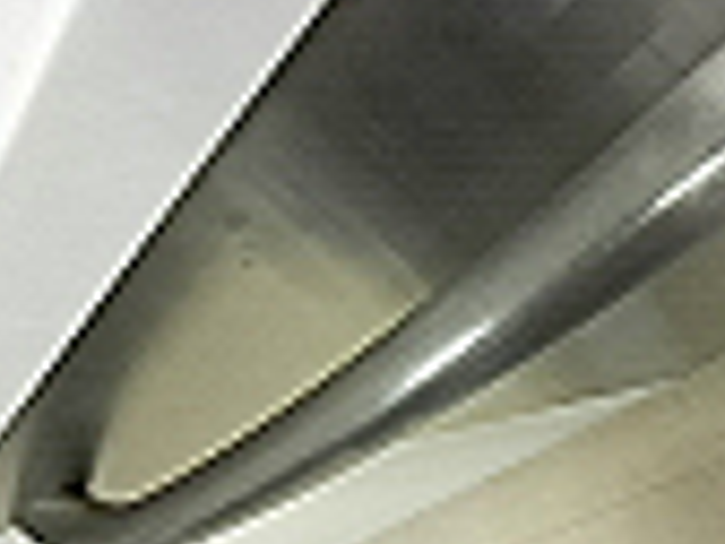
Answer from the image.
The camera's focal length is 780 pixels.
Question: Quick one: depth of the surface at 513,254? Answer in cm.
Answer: 16.9 centimeters.

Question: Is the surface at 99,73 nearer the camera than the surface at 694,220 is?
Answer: Yes.

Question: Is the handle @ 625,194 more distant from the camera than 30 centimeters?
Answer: No.

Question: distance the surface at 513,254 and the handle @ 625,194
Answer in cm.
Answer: 2.8 centimeters.

